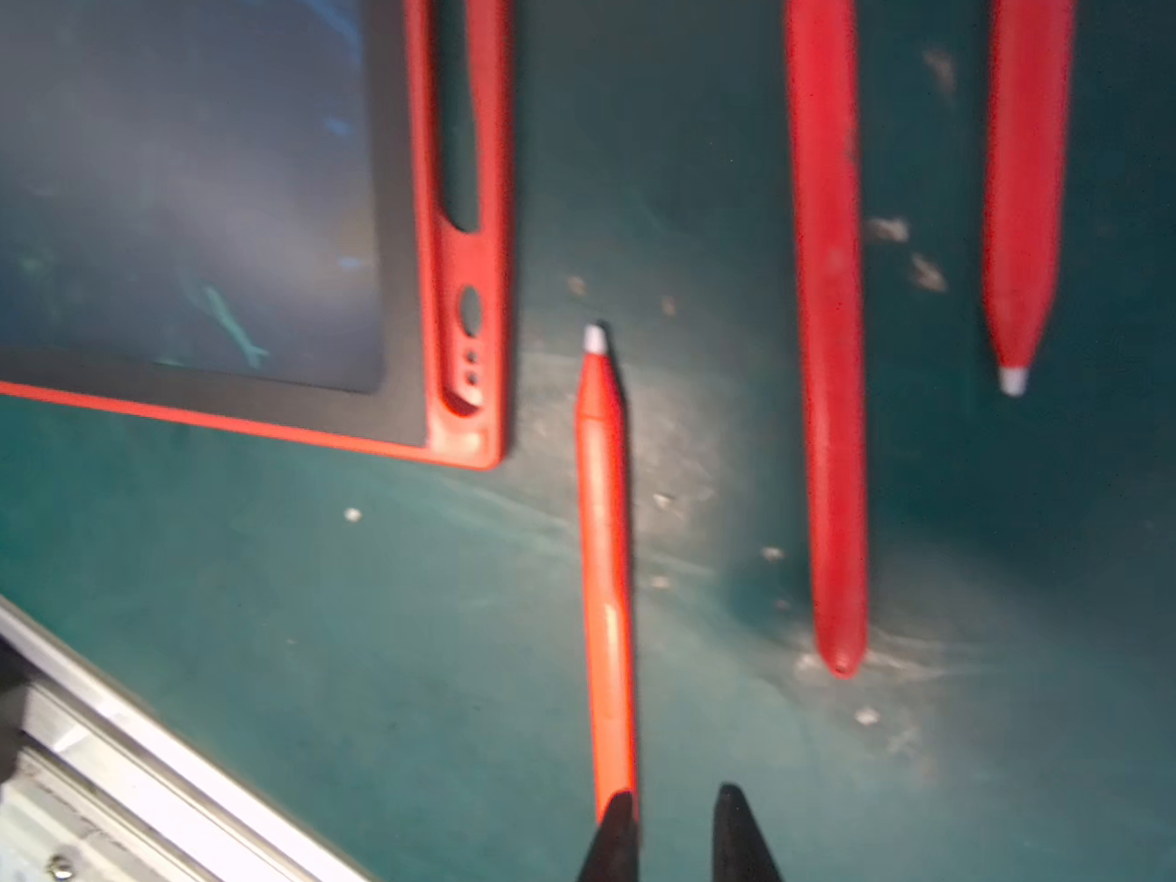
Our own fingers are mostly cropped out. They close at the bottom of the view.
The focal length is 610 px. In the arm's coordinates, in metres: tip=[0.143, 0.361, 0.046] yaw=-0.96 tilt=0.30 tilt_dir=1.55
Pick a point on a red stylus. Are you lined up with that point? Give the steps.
Red stylus: pixel (1038, 140)
Going straight down, the gripper lands at: (708, 696)
Offset right in the picture ≈ 0.045 m
Offset up in the picture ≈ 0.094 m
Picture right, in the arm's axes = (cos(yaw), sin(yaw)) = (cos(-0.96), sin(-0.96)) = (0.574, -0.819)
Picture up, in the arm's axes = (-sin(yaw), cos(yaw)) = (0.819, 0.574)
Move = offset right · picture right + offset up · picture up = 0.045 · (0.574, -0.819) + 0.094 · (0.819, 0.574) = (0.103, 0.017) m
Target = tip + move = (0.143, 0.361) + (0.103, 0.017) = (0.246, 0.378) m
Length of the move = √(0.103² + 0.017²) = 0.104 m
Lined up (within 0.02 m)? 0.104 ≥ 0.02, so no
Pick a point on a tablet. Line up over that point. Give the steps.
Tablet: pixel (120, 189)
Going straight down, the gripper lands at: (708, 696)
Offset right in the picture ≈ -0.123 m
Offset up in the picture ≈ 0.092 m
Picture right, in the arm's axes = (cos(yaw), sin(yaw)) = (cos(-0.96), sin(-0.96)) = (0.574, -0.819)
Picture up, in the arm's axes = (-sin(yaw), cos(yaw)) = (0.819, 0.574)
Move = offset right · picture right + offset up · picture up = -0.123 · (0.574, -0.819) + 0.092 · (0.819, 0.574) = (0.005, 0.154) m
Target = tip + move = (0.143, 0.361) + (0.005, 0.154) = (0.148, 0.515) m
Length of the move = √(0.005² + 0.154²) = 0.154 m
Lined up before the move (within 0.02 m)? 0.154 ≥ 0.02, so no
